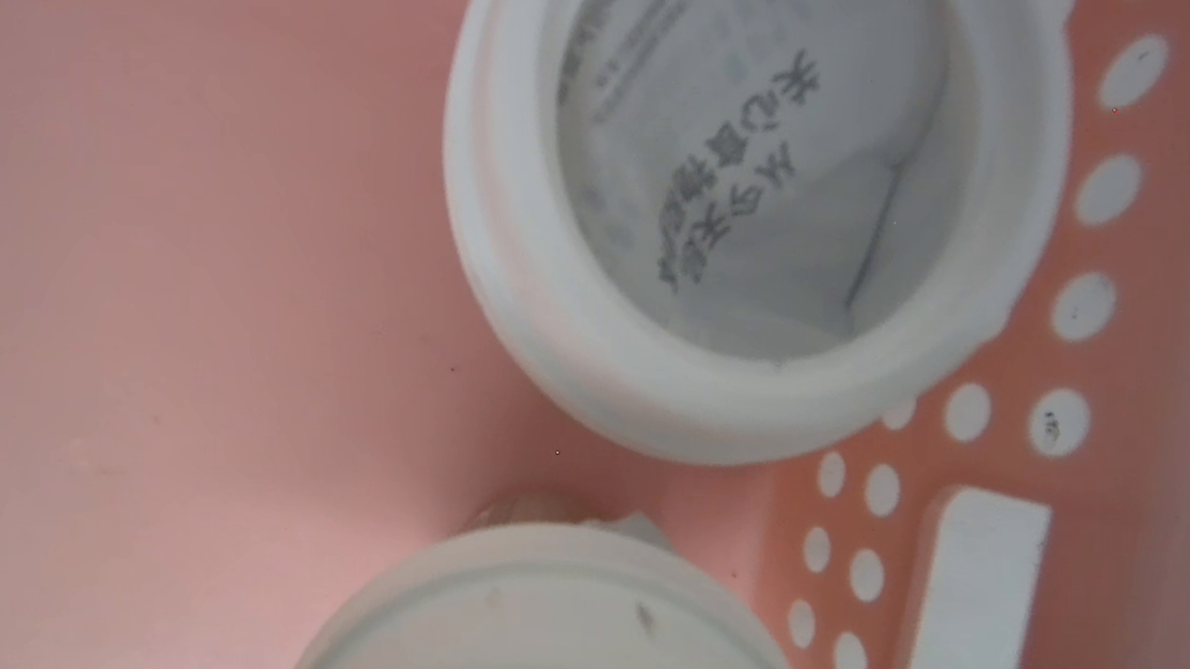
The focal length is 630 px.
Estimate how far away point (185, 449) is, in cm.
13.9
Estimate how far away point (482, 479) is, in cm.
14.5
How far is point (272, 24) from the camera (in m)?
0.14
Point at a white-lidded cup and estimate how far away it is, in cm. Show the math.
Location: (761, 90)
Edges: (445, 148), (1067, 148)
Span in pixels = 1067 - 445 = 622 px
Actual span ≈ 6.9 cm
Depth = focal length · actual span / span in pixels = 630 · 6.9 / 622 = 7.0 cm
